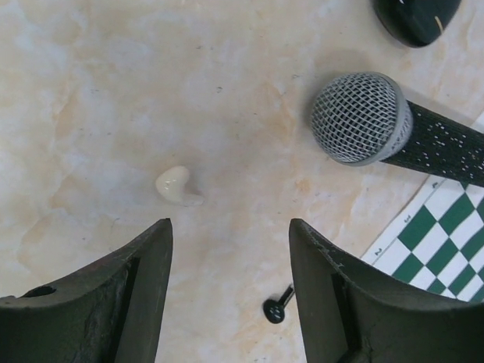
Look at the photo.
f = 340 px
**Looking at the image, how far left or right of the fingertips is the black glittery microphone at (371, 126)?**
right by 0.069 metres

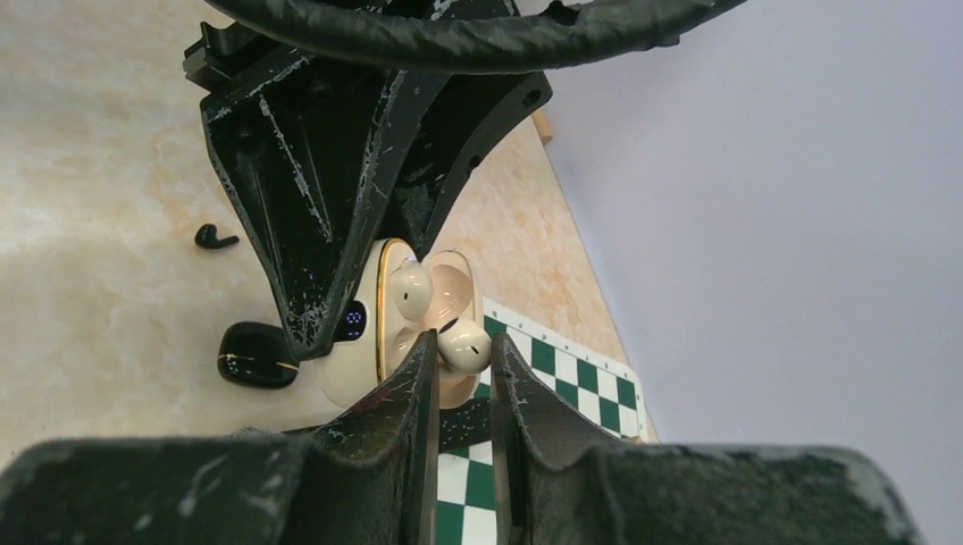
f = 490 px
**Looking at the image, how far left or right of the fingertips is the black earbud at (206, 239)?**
left by 0.192 metres

